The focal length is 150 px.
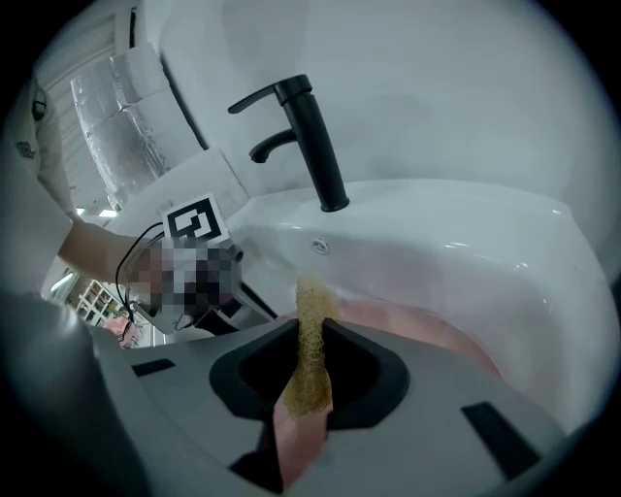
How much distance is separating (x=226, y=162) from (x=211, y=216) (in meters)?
0.414

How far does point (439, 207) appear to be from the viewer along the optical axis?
0.129 meters

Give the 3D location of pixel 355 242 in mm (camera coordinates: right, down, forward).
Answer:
(51, -7, 166)

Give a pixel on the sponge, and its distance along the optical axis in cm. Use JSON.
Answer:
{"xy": [310, 325], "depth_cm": 9.9}

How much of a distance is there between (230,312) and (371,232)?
0.170 meters

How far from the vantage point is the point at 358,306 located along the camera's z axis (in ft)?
0.664

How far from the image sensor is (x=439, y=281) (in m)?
0.117

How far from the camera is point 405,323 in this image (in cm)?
15.7

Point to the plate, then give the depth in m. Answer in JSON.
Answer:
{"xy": [418, 325], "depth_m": 0.148}

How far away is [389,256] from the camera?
0.144 meters

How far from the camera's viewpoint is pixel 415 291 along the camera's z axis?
145mm

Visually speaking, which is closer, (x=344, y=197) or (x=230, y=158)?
(x=344, y=197)

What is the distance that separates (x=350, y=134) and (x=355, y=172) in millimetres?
62

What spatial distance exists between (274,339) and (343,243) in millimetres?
134

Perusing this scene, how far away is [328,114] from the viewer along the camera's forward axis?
0.603 ft

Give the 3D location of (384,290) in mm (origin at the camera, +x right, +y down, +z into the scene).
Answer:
(96, 55, 176)

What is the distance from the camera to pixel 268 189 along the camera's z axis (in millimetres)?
394

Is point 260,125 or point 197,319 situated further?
point 260,125

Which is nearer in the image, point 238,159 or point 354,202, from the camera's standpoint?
point 354,202
